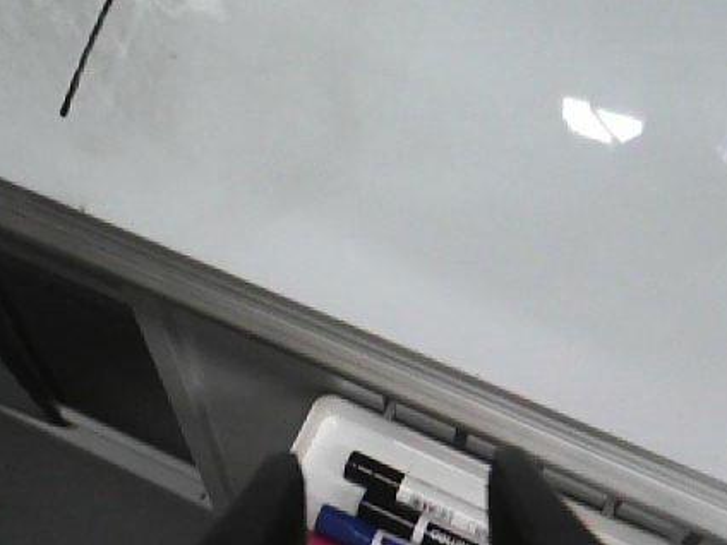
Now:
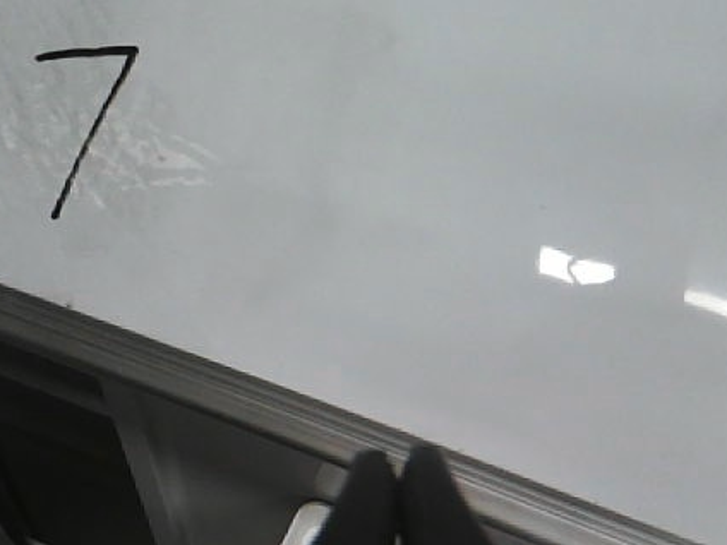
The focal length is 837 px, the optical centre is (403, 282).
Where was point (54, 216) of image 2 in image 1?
[63, 112]
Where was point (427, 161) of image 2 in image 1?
[457, 74]
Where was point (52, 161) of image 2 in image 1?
[58, 52]
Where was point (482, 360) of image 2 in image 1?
[505, 286]
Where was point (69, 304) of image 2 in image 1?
[82, 206]
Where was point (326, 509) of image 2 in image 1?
[341, 402]
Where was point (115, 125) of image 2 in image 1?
[124, 14]
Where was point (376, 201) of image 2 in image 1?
[400, 114]
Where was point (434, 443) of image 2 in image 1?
[452, 364]
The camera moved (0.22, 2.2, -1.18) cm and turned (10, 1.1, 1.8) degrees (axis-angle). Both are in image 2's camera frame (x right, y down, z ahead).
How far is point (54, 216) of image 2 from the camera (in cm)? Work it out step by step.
Match in image 1: (63, 112)
Lens distortion: small
Without the rotation = (63, 112) rotated by (-10, -1.1, -1.8) degrees = (48, 270)
Parallax in y = 270 - 216 = 54 px
Pixels from centre = 270 - 282 = -12 px
Depth = (focal length * move down - pixels from centre * move ahead) / parallax = (837 * 2.2 - (-12) * (-1.18)) / 54 = (1841.4 - 14.16) / 54 = 1827.24 / 54 = 33.8 cm
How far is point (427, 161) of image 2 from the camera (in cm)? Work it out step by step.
Match in image 1: (457, 74)
Lens distortion: small
Without the rotation = (457, 74) rotated by (-10, -1.1, -1.8) degrees = (435, 223)
Parallax in y = 223 - 161 = 62 px
Pixels from centre = 223 - 282 = -59 px
Depth = (focal length * move down - pixels from centre * move ahead) / parallax = (837 * 2.2 - (-59) * (-1.18)) / 62 = (1841.4 - 69.62) / 62 = 1771.78 / 62 = 28.6 cm
